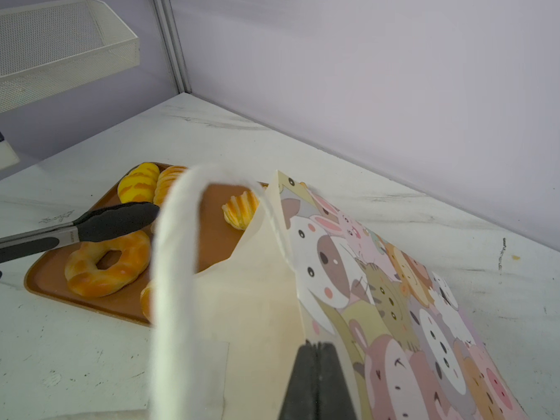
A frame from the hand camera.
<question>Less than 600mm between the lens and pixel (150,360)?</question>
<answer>yes</answer>
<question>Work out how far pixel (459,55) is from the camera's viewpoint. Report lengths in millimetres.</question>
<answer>379mm</answer>
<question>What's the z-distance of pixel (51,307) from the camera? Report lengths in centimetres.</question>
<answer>41.4cm</answer>
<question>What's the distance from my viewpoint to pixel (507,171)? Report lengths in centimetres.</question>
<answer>42.3cm</answer>
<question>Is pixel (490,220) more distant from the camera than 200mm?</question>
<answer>yes</answer>
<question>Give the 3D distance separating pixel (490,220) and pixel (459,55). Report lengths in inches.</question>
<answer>11.4in</answer>
